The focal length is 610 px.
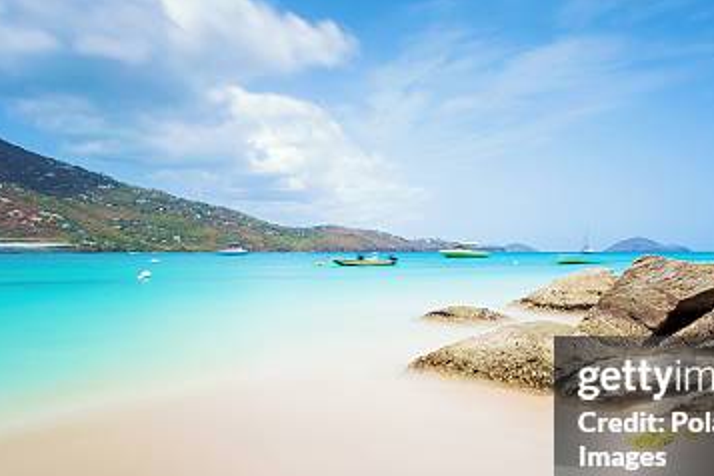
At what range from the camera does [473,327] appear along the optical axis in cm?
2475

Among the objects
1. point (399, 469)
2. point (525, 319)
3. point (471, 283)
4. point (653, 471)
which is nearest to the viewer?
point (653, 471)

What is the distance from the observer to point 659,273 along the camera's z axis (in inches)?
528

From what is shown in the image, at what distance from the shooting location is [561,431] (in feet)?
29.6

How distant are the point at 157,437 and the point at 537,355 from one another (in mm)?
7298

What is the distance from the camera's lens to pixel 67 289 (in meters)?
50.7

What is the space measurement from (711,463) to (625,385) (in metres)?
2.97

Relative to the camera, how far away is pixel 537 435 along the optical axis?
9.14 meters

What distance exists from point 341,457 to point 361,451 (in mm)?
361

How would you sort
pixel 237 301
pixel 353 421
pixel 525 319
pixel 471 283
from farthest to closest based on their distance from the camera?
pixel 471 283
pixel 237 301
pixel 525 319
pixel 353 421

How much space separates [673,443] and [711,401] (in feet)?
2.37

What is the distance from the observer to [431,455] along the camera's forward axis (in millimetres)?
8620

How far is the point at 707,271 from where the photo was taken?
12.8 metres

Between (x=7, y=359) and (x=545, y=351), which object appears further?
(x=7, y=359)

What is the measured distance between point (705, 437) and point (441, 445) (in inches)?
151

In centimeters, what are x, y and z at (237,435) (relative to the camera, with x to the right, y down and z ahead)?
(-194, 331, 1029)

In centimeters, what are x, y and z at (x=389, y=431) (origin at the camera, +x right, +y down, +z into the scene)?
(56, 325, 999)

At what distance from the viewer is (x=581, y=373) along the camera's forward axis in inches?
407

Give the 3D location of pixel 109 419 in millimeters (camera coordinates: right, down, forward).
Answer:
(-4525, 3409, 11862)

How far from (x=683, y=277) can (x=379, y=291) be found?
34.1 metres

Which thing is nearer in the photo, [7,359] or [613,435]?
[613,435]

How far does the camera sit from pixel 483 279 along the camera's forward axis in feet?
217

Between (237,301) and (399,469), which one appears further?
(237,301)
